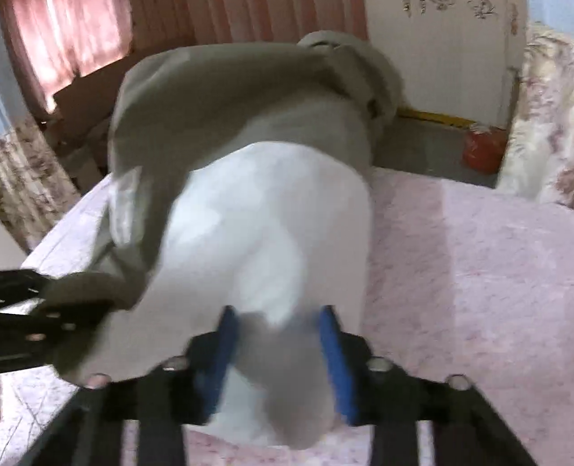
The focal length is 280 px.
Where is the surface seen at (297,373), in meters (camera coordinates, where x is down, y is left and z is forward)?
(0.068, -0.006, 0.122)

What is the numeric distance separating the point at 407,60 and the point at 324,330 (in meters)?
2.42

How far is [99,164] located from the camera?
5.899ft

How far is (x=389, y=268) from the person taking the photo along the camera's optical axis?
218 mm

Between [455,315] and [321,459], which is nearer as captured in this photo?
[321,459]

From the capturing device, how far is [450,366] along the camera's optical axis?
0.508ft

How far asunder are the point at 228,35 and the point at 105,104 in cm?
166.8

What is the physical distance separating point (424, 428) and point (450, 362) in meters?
0.05

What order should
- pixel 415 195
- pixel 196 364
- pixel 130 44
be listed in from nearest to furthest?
pixel 196 364, pixel 415 195, pixel 130 44

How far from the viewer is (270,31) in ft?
8.04

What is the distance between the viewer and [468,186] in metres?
0.30

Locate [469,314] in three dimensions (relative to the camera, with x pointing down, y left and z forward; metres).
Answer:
(0.063, -0.146, 0.179)

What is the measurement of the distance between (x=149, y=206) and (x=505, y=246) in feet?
1.12

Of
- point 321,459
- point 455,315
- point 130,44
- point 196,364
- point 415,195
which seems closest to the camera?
point 196,364

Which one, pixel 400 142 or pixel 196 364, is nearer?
pixel 196 364

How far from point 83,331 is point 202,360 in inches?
5.34

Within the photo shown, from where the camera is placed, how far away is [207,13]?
240.0 centimetres

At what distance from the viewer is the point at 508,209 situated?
26.4cm

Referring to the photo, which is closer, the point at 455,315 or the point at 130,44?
the point at 455,315

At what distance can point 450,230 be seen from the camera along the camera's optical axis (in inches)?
9.64

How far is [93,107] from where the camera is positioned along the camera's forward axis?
5.808 feet

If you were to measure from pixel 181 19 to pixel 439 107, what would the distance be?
3082 mm

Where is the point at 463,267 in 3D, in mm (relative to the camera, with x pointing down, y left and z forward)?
(30, -159, 211)
